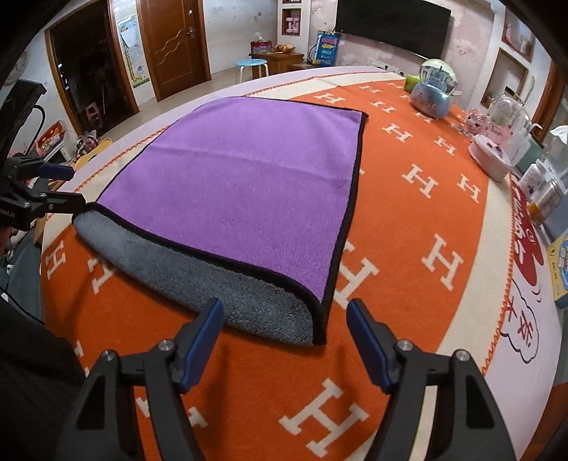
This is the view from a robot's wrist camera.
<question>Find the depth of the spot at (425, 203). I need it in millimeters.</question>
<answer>209mm</answer>
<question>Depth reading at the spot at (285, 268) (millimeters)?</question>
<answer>161mm</answer>
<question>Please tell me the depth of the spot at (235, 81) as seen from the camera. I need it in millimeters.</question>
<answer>2356mm</answer>
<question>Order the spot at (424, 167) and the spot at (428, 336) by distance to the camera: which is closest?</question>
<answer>the spot at (428, 336)</answer>
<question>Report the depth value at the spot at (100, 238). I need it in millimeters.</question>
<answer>161mm</answer>
